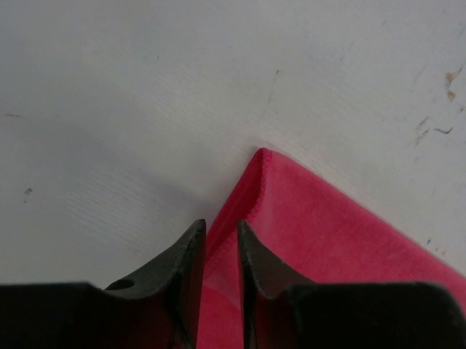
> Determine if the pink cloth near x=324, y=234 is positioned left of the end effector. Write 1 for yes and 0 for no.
0
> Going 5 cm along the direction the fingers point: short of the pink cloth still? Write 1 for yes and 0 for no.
0
